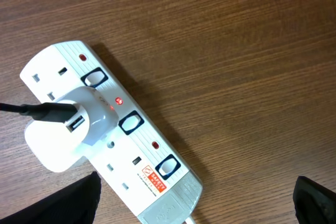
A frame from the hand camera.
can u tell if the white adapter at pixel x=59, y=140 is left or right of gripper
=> left
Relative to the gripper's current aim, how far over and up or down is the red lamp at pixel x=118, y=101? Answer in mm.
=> 75 to the left; 1 up
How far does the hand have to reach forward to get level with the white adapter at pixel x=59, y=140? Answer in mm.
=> 59
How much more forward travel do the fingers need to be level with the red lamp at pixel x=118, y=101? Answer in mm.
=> 105
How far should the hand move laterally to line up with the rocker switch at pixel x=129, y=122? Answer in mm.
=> 63 to the left
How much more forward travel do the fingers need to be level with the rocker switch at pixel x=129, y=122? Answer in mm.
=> 94
